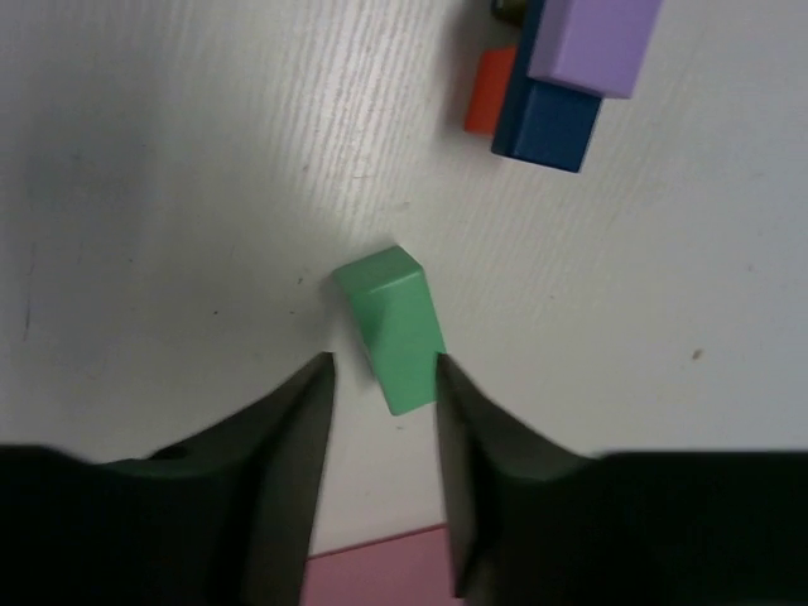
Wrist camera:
Operator: Cropping steadily from the left border, which object starts losing pixels first: the purple block seen at (590, 44) or the green block seen at (385, 287)?
Robot: the green block
Operator: Tallying items from right to left across the image, does the green block seen at (385, 287) get tallied before the purple block seen at (590, 44)?
Robot: no
